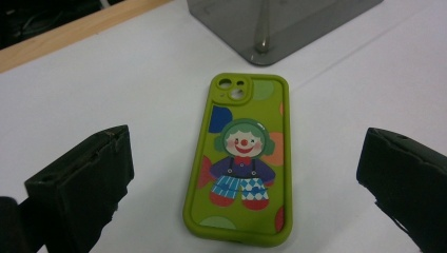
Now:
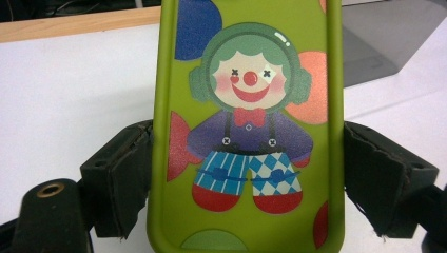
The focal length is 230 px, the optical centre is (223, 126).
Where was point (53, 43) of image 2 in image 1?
[55, 58]
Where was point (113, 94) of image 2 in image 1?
[131, 88]
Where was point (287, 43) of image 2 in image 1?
moved
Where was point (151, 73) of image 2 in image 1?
[158, 60]
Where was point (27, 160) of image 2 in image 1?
hidden
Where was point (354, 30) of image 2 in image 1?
out of view
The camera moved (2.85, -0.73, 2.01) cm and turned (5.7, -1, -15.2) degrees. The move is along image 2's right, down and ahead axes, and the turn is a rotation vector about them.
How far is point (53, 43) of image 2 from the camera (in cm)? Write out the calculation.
In image 1: (55, 58)
Lens distortion: small
Without the rotation = (55, 58) rotated by (-5.7, 1, 15.2) degrees = (86, 44)
Disparity in x = 86 - 53 = 33 px
Pixels from centre = 86 - 223 = -137 px
Depth = (focal length * move right - pixels from centre * move ahead) / disparity = (230 * 2.85 - (-137) * 2.01) / 33 = (655.5 - (-275.37)) / 33 = 930.87 / 33 = 28.2 cm
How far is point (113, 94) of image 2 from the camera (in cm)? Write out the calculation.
In image 1: (131, 88)
Lens distortion: small
Without the rotation = (131, 88) rotated by (-5.7, 1, 15.2) degrees = (147, 89)
Disparity in x = 147 - 113 = 34 px
Pixels from centre = 147 - 223 = -76 px
Depth = (focal length * move right - pixels from centre * move ahead) / disparity = (230 * 2.85 - (-76) * 2.01) / 34 = (655.5 - (-152.76)) / 34 = 808.26 / 34 = 23.8 cm
